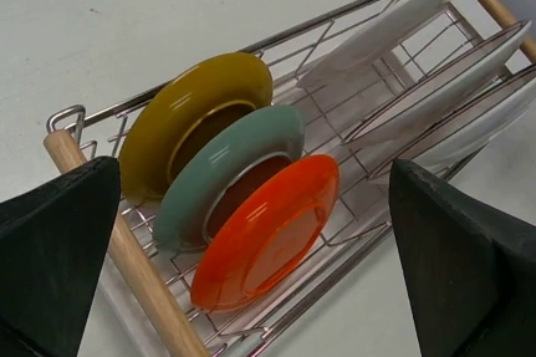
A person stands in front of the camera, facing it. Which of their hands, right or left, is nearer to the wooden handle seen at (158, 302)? Right
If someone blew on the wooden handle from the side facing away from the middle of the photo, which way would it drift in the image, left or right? Right
